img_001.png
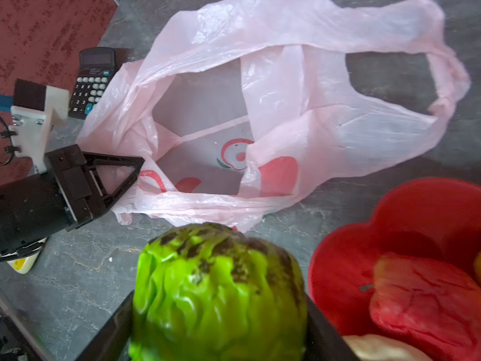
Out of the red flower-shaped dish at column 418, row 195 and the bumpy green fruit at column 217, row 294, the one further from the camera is the red flower-shaped dish.
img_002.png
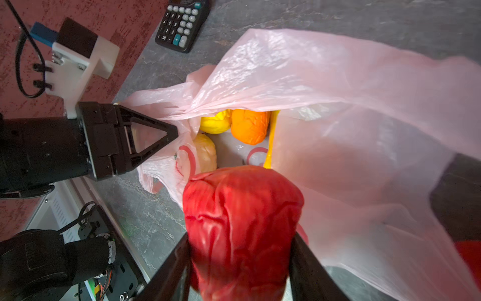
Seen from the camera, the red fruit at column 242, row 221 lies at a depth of 7 centimeters.
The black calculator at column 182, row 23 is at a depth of 38 centimeters.
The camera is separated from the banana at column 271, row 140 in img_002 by 21 centimeters.
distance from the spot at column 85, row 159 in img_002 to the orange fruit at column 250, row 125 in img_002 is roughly 17 centimeters
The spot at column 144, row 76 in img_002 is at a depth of 42 centimeters.
